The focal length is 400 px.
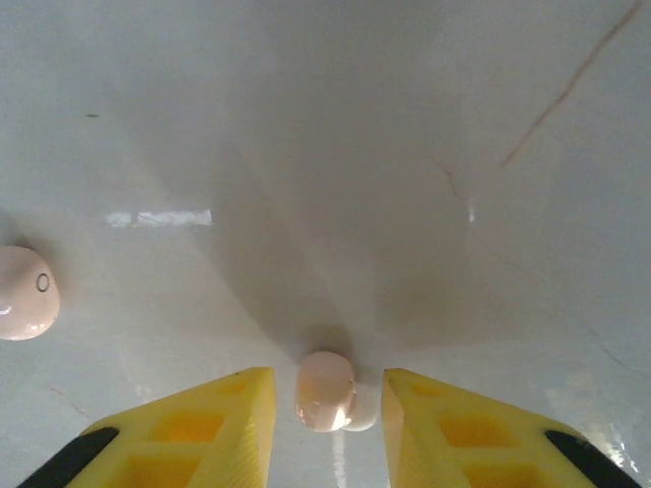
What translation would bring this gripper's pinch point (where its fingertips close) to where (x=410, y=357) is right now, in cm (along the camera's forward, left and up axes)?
(0.8, -2.1, 0.5)

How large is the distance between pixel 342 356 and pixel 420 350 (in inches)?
0.79

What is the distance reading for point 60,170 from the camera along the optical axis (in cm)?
7.7

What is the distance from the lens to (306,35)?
6.2 cm

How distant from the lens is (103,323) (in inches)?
3.94

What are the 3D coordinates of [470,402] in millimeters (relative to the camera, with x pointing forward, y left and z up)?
(73, -27, -29)

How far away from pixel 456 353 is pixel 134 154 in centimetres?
8.6

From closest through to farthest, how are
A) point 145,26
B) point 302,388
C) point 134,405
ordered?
point 145,26 → point 302,388 → point 134,405

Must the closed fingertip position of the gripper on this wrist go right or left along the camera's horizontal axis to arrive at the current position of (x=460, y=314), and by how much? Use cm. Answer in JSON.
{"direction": "right", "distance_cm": 3.1}

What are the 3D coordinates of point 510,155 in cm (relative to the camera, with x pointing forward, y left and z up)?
(7.1, -3.4, 1.6)

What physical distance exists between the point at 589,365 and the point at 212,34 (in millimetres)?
114

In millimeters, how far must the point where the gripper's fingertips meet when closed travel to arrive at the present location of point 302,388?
7

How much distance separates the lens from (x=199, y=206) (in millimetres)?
80

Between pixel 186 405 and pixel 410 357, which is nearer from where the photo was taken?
pixel 186 405

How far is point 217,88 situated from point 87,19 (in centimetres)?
2.2

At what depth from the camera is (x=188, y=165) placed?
7.5 cm

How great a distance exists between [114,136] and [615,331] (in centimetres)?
11.8

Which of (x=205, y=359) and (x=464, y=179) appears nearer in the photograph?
(x=464, y=179)

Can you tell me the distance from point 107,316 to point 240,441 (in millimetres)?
56

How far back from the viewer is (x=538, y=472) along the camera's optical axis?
0.055 metres

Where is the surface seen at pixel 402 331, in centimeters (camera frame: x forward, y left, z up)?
(9.7, -1.9, -2.2)

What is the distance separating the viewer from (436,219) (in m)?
0.079

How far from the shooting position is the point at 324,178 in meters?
0.076

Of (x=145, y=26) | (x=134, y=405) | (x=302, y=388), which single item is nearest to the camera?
(x=145, y=26)

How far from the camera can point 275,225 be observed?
8.2 centimetres

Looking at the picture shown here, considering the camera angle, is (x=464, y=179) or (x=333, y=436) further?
(x=333, y=436)

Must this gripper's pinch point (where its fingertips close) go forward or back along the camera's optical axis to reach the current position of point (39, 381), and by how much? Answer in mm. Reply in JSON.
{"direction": "forward", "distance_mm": 21}
